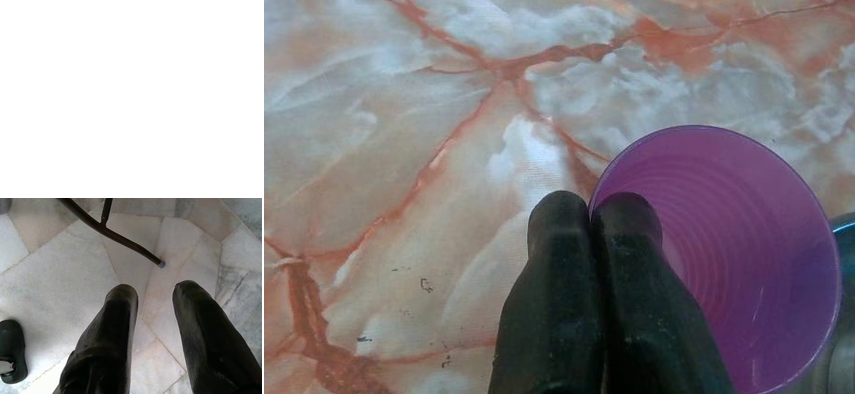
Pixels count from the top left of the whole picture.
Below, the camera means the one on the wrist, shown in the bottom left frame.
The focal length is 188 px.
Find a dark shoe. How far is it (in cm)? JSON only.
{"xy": [12, 350], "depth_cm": 55.0}
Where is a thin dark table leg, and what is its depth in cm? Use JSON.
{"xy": [116, 234], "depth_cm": 46.9}
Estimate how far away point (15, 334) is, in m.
0.568
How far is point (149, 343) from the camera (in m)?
0.652
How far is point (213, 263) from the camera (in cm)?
67.5
